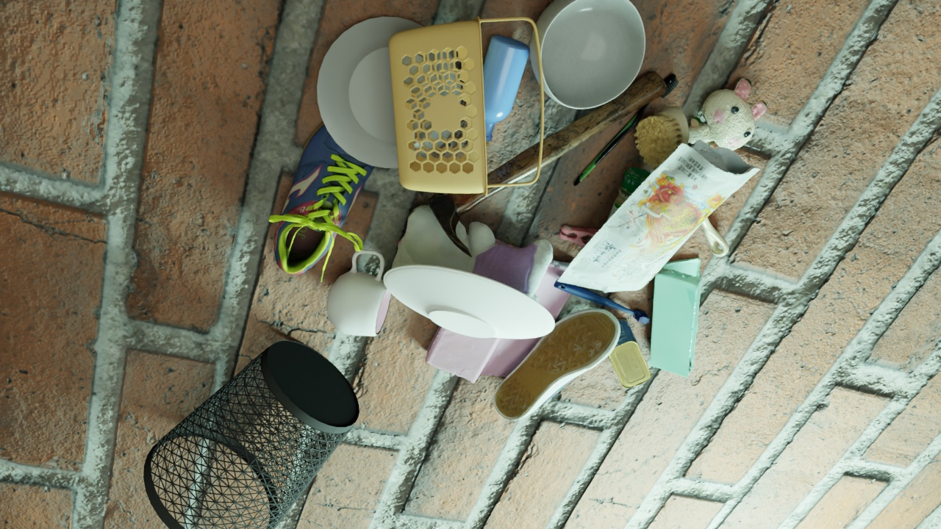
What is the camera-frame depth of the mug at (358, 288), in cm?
92.7
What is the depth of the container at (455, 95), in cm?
74.2
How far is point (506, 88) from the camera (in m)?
0.793
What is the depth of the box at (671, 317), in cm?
105.1
